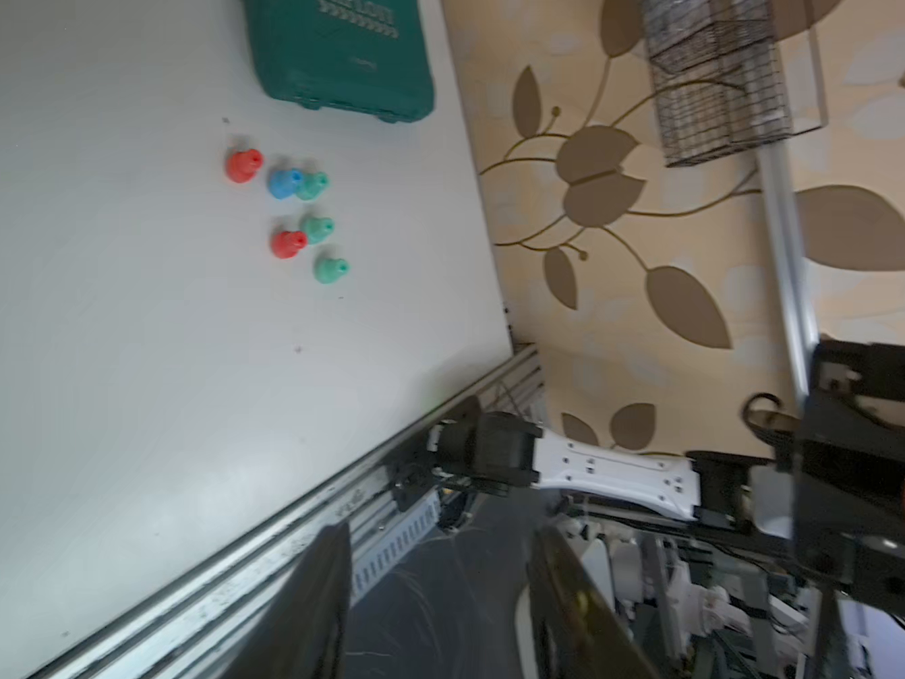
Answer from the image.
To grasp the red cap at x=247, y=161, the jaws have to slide left.
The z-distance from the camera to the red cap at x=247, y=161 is 42.4 cm.
